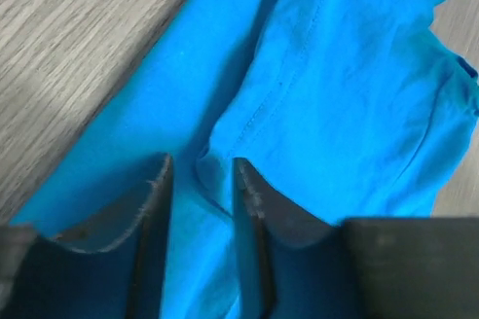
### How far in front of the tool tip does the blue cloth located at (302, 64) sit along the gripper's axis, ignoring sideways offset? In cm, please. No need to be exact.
Around 5 cm to go.

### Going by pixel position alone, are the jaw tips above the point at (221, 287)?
Yes.

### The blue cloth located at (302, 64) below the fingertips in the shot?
No.

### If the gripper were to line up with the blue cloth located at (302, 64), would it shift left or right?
Confirmed: right.

